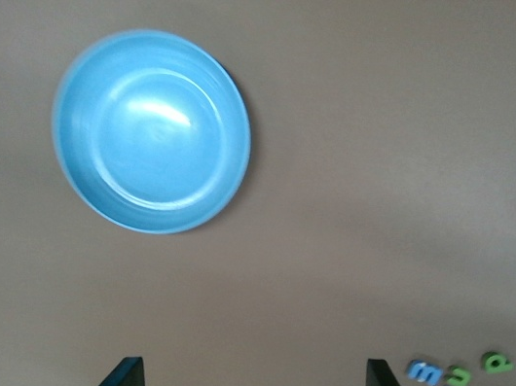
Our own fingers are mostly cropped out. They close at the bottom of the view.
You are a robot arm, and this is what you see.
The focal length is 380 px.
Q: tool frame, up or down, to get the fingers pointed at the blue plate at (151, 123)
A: The gripper should go up.
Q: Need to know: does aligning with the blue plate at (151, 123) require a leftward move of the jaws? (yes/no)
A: Yes.
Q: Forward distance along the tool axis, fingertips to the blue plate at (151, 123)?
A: Around 25.1 centimetres forward.
